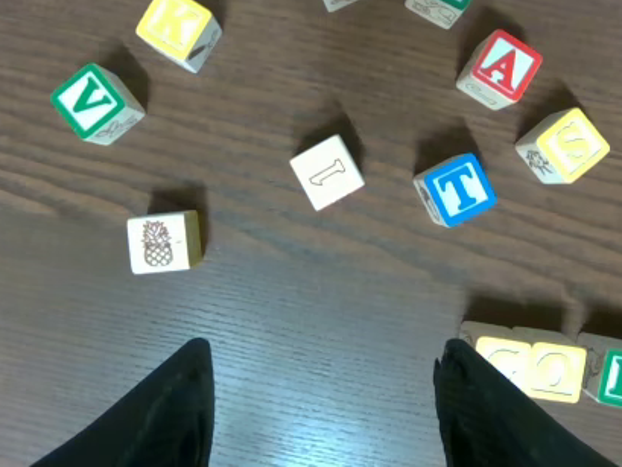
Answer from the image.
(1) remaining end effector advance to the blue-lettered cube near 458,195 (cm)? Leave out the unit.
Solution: 16.2
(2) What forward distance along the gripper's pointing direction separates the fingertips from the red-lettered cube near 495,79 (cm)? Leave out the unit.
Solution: 18.8
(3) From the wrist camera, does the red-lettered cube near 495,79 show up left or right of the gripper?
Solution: right
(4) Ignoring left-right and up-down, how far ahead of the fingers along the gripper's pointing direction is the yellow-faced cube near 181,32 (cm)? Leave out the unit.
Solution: 19.5
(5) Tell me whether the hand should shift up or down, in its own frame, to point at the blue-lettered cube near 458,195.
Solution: down
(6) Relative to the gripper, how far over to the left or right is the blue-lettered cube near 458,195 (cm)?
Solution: right: 7.3
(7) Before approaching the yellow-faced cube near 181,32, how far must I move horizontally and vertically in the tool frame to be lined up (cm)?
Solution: left: 7.2, then up: 3.5
